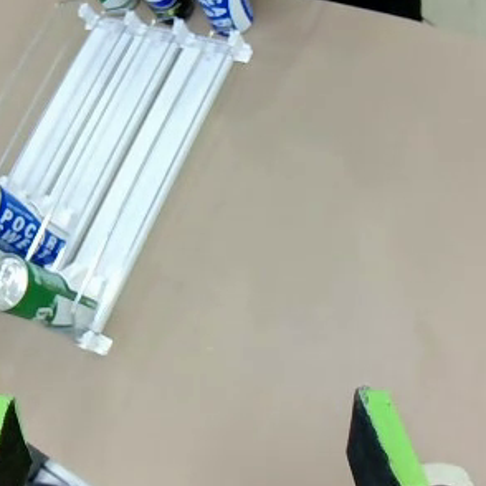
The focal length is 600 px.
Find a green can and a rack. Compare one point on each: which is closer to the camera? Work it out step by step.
Green can: at (19, 288), depth ≈ 50.3 cm
Rack: at (95, 152), depth ≈ 69.4 cm
Compare the depths: 50.3 < 69.4
Closer to the camera: green can
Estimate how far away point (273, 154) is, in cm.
62.2
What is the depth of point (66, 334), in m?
0.63
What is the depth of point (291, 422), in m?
0.53
